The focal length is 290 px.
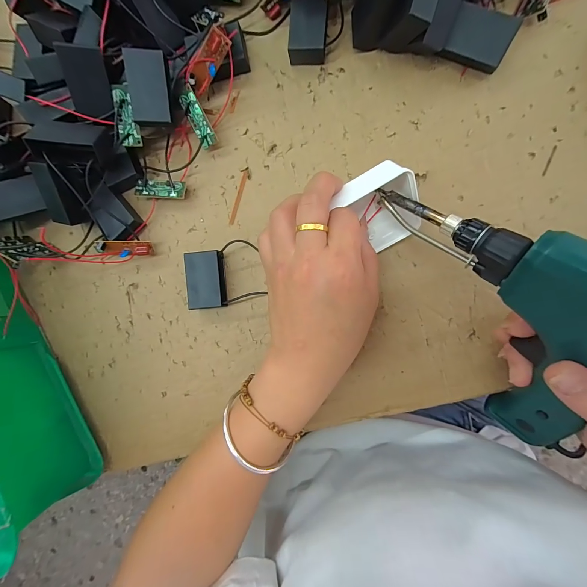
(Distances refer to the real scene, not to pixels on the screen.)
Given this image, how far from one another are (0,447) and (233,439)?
15.3cm

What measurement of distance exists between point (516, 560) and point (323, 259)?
19.3cm

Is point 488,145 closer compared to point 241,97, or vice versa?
point 488,145

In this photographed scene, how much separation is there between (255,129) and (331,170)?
0.247ft

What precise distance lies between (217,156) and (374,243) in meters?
0.155

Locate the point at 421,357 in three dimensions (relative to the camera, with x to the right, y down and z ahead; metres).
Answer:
(0.103, 0.052, 0.234)

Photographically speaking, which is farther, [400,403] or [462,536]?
[400,403]

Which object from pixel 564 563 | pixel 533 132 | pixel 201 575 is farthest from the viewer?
pixel 533 132

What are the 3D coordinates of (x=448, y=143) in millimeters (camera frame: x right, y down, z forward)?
(123, -119, 230)

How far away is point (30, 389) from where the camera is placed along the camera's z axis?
0.762 feet

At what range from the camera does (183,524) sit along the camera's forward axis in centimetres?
19.4

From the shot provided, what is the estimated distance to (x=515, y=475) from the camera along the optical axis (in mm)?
205

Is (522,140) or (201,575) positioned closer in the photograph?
(201,575)

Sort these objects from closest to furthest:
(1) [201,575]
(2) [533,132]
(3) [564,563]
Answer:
(3) [564,563]
(1) [201,575]
(2) [533,132]

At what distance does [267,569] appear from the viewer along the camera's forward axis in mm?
213

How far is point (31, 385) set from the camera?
0.768ft

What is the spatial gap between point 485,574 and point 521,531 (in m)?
0.033

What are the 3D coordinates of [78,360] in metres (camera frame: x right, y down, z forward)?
(-0.201, 0.063, 0.270)

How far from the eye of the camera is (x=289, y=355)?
0.189 m

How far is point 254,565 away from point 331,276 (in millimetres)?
220

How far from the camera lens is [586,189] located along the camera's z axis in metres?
0.218

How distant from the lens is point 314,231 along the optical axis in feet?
0.554

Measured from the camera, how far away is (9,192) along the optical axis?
244 mm
